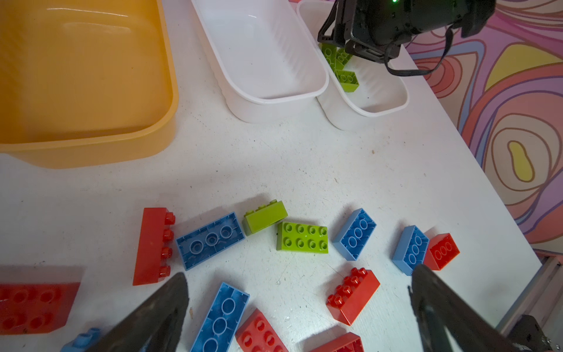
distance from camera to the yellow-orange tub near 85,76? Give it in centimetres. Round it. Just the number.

24

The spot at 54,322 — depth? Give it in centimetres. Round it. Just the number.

16

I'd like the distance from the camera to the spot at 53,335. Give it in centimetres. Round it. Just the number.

16

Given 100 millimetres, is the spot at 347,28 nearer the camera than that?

no

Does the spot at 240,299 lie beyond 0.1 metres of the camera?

yes

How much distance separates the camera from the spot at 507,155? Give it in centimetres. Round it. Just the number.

48

